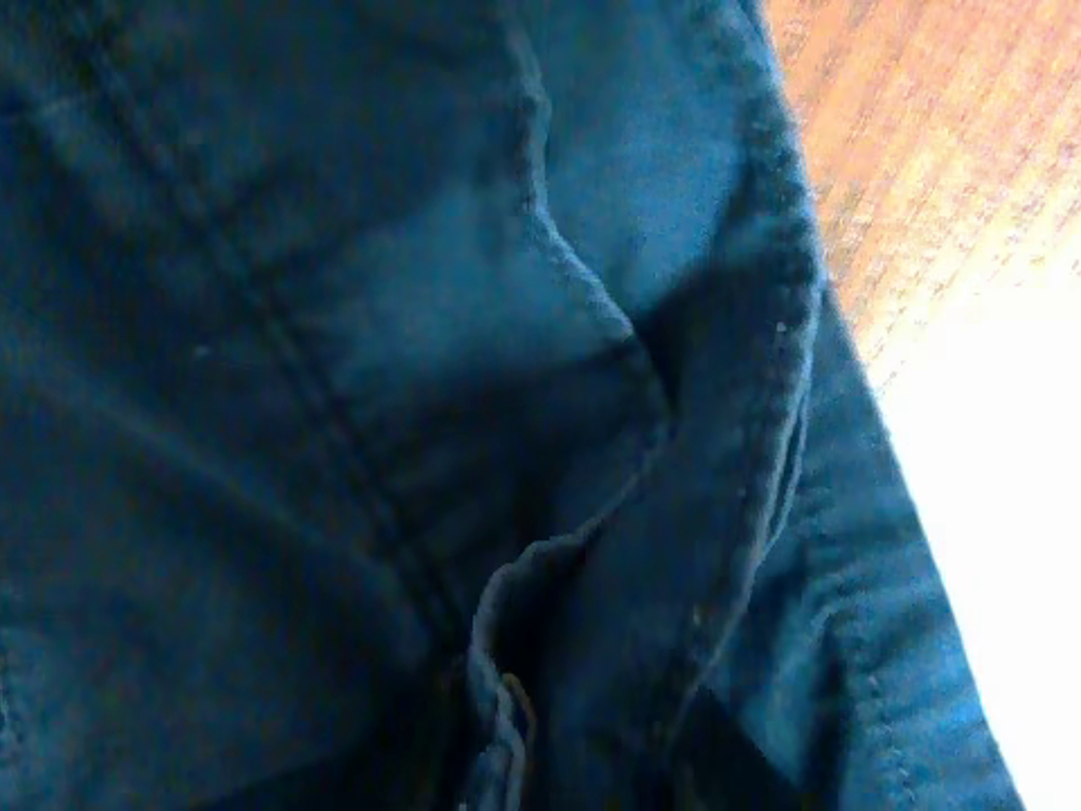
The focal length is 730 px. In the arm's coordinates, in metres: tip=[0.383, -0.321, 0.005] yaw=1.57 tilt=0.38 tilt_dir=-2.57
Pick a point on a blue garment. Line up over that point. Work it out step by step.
Blue garment: pixel (372, 503)
Going straight down, the gripper lands at: (549, 666)
Gap right in the picture ≈ -0.025 m
Gap up in the picture ≈ 0.020 m
Picture right, in the arm's axes = (cos(yaw), sin(yaw)) = (cos(1.57), sin(1.57)) = (0.001, 1.000)
Picture up, in the arm's axes = (-sin(yaw), cos(yaw)) = (-1.000, 0.001)
Move = gap right × picture right + gap up × picture up = -0.025 × (0.001, 1.000) + 0.020 × (-1.000, 0.001) = (-0.020, -0.025) m
Goal = tip + move = (0.383, -0.321) + (-0.020, -0.025) = (0.363, -0.346) m
Length of the move = √((-0.020)² + (-0.025)²) = 0.032 m
Lined up to begin with (within 0.02 m)? 0.032 ≥ 0.02, so no
